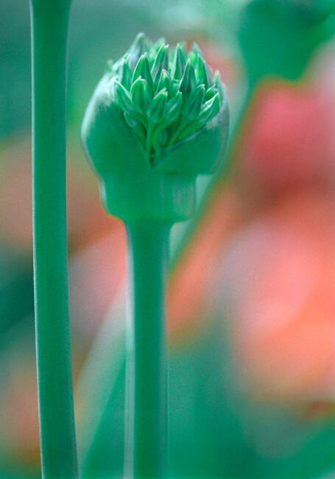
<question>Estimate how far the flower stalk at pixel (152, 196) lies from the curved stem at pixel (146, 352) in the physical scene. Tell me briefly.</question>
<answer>Close to 3.8 cm.</answer>
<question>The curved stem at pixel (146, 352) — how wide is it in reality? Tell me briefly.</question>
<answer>0.9 cm, roughly.</answer>
